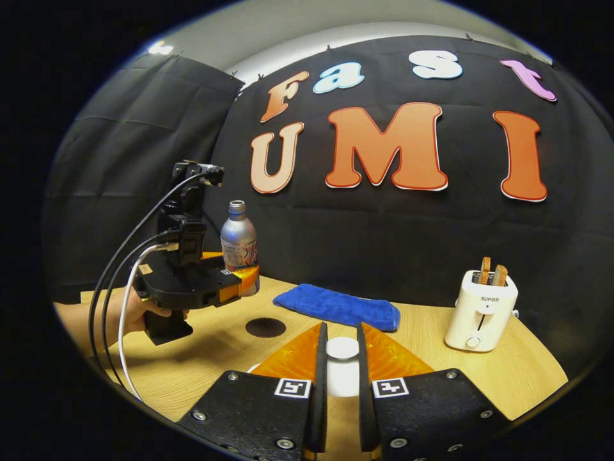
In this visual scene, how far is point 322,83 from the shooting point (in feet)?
2.178

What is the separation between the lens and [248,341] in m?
0.358

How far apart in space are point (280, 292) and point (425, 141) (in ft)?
2.230

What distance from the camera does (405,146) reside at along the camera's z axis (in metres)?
0.464

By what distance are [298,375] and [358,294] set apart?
1.870ft

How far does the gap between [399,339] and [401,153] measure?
52.6 cm

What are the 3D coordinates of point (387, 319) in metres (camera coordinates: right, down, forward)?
(0.184, 0.241, 0.415)

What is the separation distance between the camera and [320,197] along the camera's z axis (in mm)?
652

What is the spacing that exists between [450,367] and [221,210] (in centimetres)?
109.4

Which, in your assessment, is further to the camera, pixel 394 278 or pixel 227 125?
pixel 227 125

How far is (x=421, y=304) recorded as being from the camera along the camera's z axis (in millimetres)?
494

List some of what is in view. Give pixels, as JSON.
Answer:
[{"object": "desk", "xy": [504, 371]}]

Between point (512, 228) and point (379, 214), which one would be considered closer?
point (512, 228)

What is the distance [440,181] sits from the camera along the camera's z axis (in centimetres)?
41.4

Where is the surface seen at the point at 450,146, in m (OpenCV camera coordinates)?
(0.347, -0.246, 0.380)

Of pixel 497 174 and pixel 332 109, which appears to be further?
pixel 332 109

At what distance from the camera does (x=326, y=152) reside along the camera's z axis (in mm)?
636

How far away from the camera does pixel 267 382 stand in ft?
0.217
